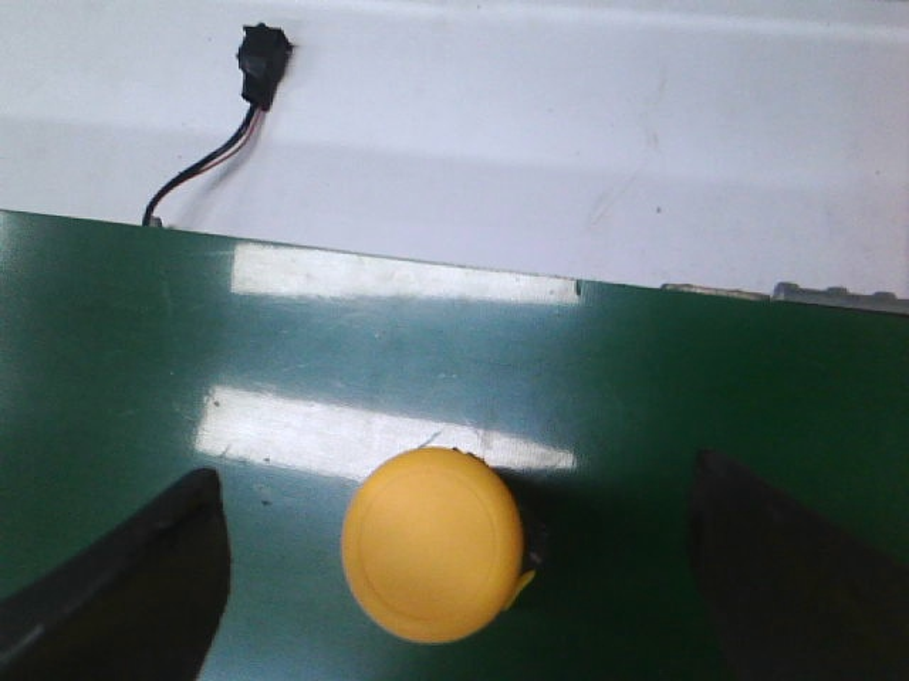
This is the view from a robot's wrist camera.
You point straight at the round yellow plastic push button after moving 0.6 centimeters left and 1.8 centimeters down.
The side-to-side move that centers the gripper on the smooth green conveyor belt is 10.0 centimeters left.
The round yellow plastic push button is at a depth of 13.7 centimeters.
